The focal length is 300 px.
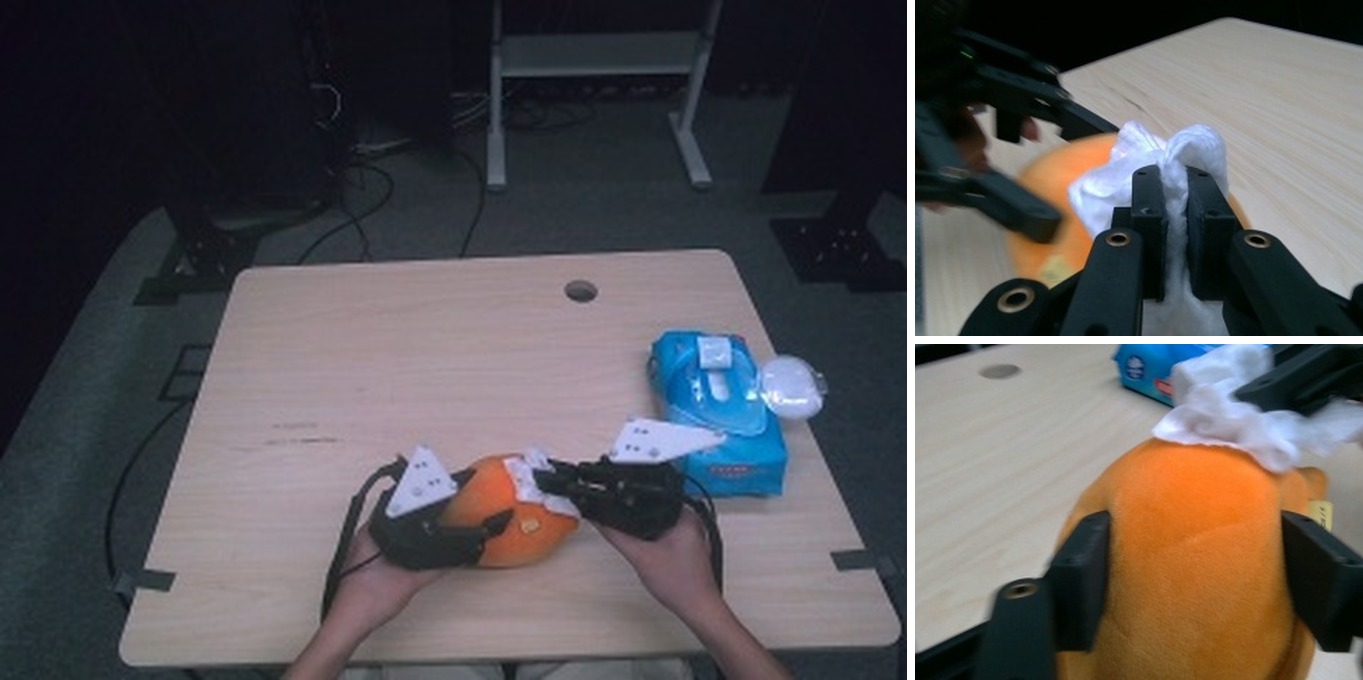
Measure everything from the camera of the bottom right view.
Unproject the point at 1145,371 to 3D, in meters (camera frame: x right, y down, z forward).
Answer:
(0.008, -0.161, 0.348)

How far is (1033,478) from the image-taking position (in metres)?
0.270

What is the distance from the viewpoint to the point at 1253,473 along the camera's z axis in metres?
0.101

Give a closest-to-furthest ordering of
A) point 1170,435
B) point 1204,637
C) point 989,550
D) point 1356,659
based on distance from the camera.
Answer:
point 1204,637, point 1170,435, point 1356,659, point 989,550

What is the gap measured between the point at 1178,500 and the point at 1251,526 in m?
0.021

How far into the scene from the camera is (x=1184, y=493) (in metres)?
0.085

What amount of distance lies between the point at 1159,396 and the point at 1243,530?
0.306 metres

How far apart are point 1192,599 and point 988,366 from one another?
47.0cm

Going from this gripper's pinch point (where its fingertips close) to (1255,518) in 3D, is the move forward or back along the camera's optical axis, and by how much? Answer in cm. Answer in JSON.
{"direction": "back", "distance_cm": 3.0}

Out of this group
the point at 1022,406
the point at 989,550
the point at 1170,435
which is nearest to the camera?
the point at 1170,435

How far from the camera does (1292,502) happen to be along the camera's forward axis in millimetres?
95

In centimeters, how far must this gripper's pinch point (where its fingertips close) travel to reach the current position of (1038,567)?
13.2

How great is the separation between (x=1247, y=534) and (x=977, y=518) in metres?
0.218

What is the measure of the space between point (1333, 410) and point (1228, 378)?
4.4cm

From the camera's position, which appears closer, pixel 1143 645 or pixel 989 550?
pixel 1143 645

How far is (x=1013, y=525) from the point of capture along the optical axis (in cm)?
23.3

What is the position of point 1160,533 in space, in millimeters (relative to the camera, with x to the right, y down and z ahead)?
(6, 6, 84)

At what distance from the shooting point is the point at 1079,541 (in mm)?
76

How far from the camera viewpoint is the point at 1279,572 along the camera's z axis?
0.267ft

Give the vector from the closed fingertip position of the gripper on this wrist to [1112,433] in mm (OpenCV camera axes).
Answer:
(-46, -89, 207)

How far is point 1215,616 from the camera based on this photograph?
0.076m

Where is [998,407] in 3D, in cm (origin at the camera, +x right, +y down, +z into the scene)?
(-15.6, -11.7, 35.4)

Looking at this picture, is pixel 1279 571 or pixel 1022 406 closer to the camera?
pixel 1279 571

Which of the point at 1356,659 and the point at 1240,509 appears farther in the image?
the point at 1356,659

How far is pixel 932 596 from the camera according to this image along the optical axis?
0.195 meters

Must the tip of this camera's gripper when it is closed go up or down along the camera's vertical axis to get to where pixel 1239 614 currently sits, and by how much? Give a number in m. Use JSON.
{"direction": "down", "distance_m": 0.019}

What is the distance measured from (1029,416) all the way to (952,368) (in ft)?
0.584
